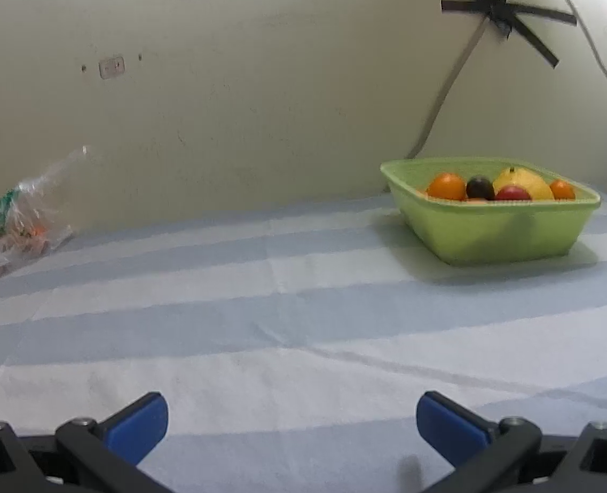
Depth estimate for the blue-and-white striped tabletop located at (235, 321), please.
9.8 in
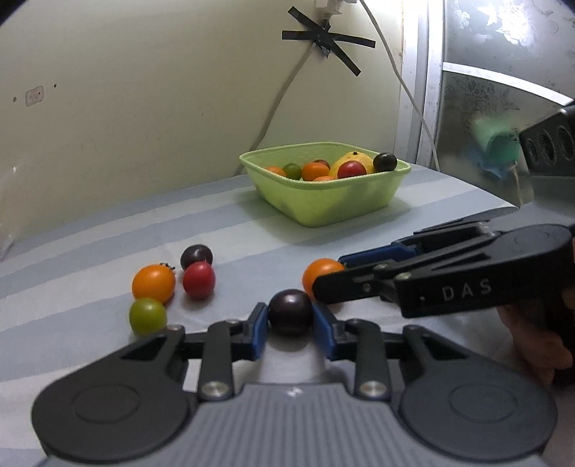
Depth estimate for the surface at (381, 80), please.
20.1 in
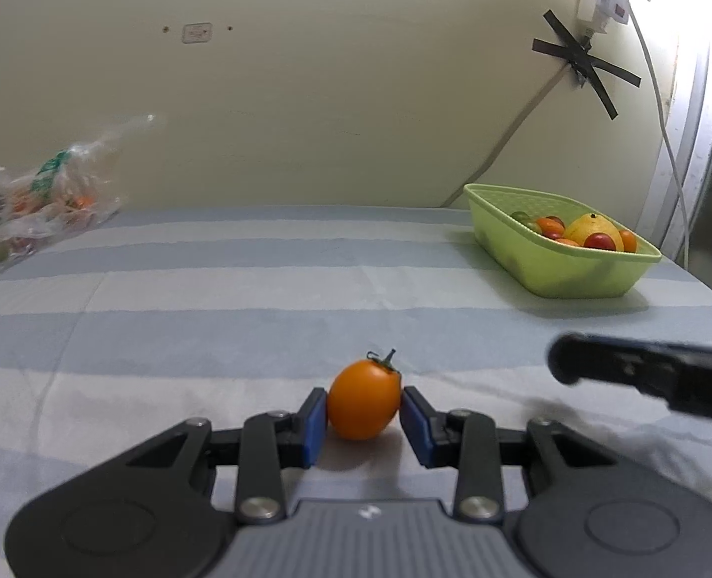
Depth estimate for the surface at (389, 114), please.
16.2 in
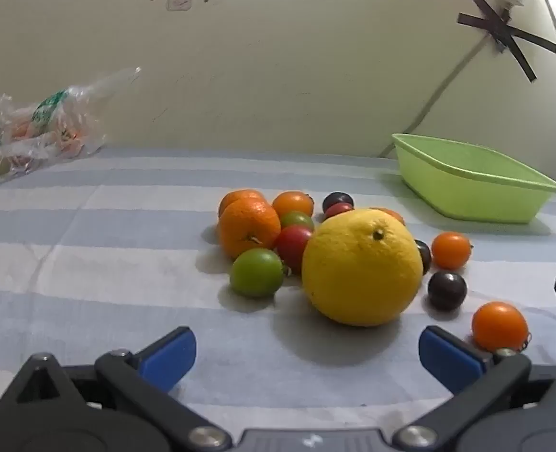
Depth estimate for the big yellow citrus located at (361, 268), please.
6.5 in
